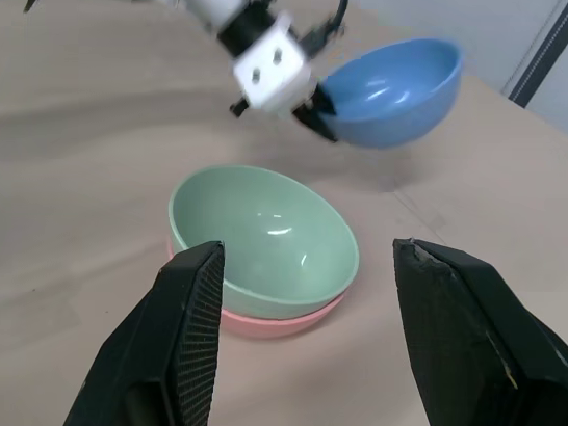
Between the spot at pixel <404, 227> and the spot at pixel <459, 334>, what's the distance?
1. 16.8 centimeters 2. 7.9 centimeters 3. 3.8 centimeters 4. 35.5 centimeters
4
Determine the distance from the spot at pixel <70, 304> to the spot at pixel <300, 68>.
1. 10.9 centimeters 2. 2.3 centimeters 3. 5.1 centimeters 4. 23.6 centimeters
4
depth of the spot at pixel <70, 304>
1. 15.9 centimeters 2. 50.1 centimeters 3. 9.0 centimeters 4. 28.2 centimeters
4
